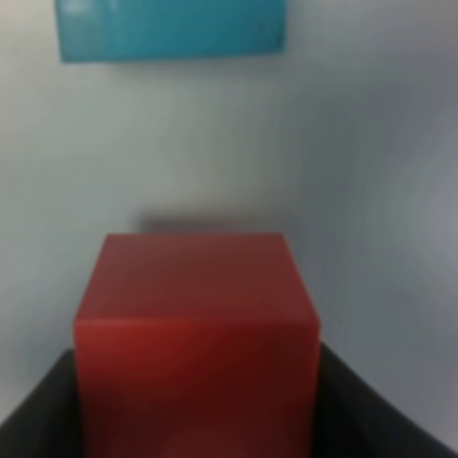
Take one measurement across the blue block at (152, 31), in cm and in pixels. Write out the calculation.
Actual span ~ 4.2 cm
Endpoints: (57, 31), (285, 31)
Span in the image = 285 - 57 = 228 px
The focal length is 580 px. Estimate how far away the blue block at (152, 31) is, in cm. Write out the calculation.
Depth = focal length * actual span / span in the image = 580 * 4.2 / 228 = 10.7 cm
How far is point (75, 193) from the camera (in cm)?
15.7
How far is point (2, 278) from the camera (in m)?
0.164
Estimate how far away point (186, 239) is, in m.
0.135
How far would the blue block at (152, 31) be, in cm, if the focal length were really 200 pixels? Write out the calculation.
Depth = focal length * actual span / span in the image = 200 * 4.2 / 228 = 3.7 cm
